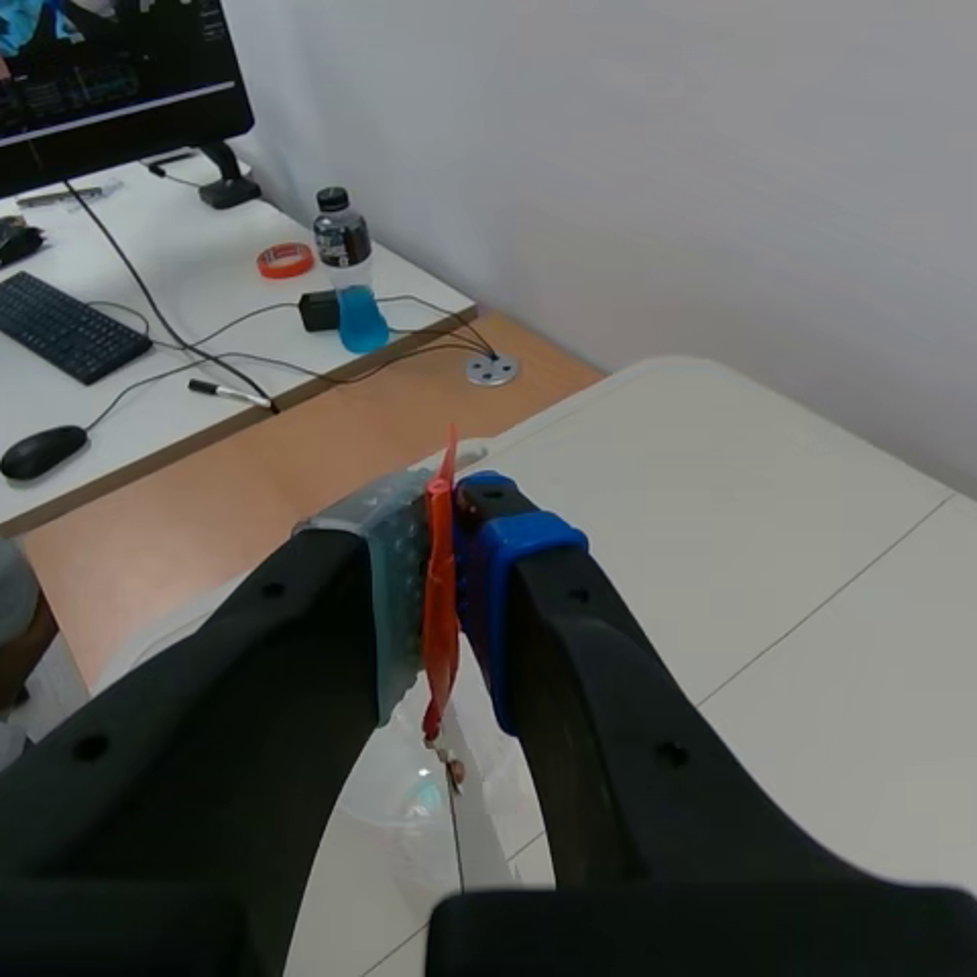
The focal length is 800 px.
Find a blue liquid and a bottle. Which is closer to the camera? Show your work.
Blue liquid: at (363, 330), depth ≈ 113.2 cm
Bottle: at (340, 228), depth ≈ 101.1 cm
Depths: 101.1 < 113.2
Answer: bottle
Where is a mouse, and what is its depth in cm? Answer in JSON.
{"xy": [47, 448], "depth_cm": 99.3}
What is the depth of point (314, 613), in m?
0.088
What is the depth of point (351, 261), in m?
1.051
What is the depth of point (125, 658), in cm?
50.1
